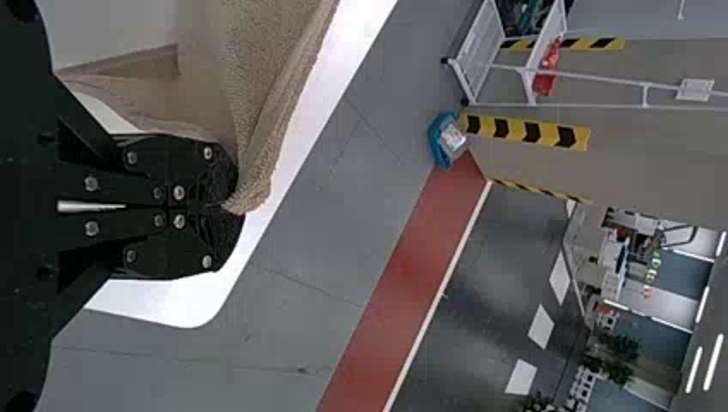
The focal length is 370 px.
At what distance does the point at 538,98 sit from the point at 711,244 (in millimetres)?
12504

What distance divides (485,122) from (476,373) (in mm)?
3213

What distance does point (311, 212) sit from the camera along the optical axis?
1691 mm

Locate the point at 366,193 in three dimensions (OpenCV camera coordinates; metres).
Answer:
(-0.016, -0.059, 1.952)

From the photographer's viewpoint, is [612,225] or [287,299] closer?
[287,299]

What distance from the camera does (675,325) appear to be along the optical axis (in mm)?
11559

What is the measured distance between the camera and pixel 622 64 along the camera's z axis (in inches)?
80.70

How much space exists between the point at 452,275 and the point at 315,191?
1.796 meters

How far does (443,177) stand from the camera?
8.316 ft

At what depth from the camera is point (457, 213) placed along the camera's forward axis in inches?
112.13

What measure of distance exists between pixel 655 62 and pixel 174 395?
275.5 cm

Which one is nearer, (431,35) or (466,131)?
(431,35)

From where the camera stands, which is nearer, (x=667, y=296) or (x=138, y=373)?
(x=138, y=373)

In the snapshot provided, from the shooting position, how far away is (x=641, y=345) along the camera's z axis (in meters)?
11.800

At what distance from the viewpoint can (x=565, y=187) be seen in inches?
99.42

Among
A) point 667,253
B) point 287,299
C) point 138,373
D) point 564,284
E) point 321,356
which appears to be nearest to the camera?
point 138,373

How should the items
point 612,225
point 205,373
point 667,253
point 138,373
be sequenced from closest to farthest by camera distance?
point 138,373, point 205,373, point 612,225, point 667,253

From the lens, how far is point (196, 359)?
1.429 m

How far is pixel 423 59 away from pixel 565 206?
4521mm

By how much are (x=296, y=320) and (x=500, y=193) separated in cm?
233.5

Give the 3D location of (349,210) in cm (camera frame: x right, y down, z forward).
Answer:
(-10.2, 2.9, 188.3)

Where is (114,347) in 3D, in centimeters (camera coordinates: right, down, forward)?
(-82.2, 46.1, 118.9)

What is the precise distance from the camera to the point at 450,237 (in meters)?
2.872
